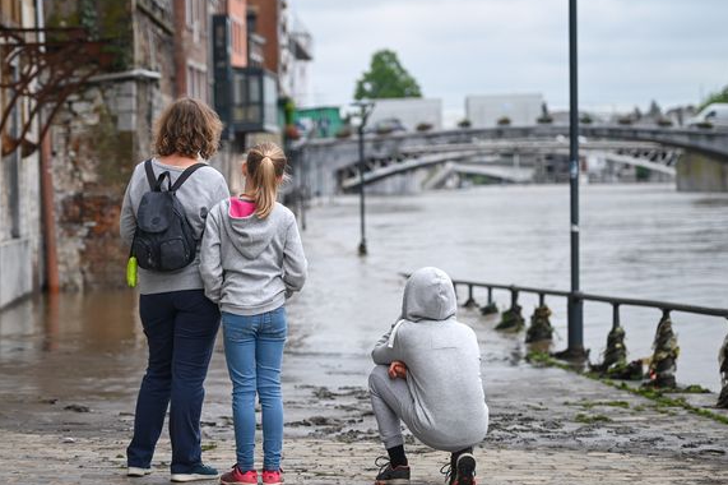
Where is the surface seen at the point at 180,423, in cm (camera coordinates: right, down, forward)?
(-84, 83, 722)

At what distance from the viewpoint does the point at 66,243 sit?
2748 centimetres

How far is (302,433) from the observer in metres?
10.1

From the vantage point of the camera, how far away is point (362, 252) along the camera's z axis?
47599 millimetres

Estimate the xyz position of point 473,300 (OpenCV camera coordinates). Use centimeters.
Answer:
(192, 102, 2773)

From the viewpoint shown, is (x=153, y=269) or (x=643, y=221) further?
(x=643, y=221)

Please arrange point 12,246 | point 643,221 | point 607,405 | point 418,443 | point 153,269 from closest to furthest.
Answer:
point 153,269 < point 418,443 < point 607,405 < point 12,246 < point 643,221

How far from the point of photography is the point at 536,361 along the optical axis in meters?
16.7

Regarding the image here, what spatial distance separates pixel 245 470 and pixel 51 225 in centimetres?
2055

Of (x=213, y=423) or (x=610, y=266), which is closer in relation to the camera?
(x=213, y=423)

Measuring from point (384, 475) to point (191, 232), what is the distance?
4.64ft

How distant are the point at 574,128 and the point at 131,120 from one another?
12086 millimetres

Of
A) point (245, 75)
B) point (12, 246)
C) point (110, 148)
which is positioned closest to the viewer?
point (12, 246)

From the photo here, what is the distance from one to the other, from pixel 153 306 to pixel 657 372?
25.8 feet

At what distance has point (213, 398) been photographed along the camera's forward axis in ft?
39.6

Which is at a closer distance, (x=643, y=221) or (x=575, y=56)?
(x=575, y=56)

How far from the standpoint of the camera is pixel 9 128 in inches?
913

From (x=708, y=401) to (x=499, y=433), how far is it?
9.69ft

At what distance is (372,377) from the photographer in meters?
7.45

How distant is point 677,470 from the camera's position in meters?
8.03

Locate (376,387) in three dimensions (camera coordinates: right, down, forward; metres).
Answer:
(0.06, 0.68, 7.41)

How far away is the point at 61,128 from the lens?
89.8ft

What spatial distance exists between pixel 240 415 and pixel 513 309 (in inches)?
609
